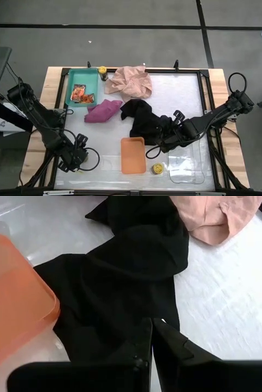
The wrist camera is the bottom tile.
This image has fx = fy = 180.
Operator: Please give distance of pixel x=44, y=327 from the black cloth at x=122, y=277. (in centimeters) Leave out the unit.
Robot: 13.7
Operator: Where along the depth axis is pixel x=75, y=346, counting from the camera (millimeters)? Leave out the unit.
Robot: 243
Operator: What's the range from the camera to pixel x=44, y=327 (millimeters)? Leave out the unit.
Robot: 263
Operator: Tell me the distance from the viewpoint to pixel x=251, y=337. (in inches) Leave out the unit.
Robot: 12.1
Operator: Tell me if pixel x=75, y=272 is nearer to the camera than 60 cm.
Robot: yes
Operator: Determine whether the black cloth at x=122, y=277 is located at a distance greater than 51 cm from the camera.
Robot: no
